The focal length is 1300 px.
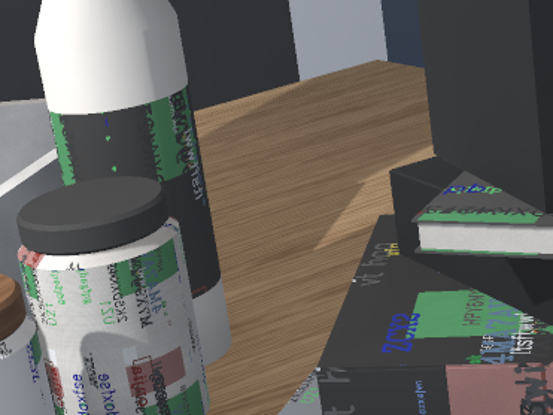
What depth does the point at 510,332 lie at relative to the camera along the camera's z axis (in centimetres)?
47.6

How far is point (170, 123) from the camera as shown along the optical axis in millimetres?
668

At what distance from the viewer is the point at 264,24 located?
1.50 meters

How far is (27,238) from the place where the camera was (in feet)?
1.96

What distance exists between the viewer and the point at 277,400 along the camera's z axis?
65.7cm

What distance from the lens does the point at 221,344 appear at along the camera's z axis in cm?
71.6

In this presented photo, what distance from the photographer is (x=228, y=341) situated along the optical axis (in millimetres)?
725

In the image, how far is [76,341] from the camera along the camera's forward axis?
598mm

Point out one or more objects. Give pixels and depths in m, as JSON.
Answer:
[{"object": "jar", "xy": [114, 315], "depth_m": 0.593}]
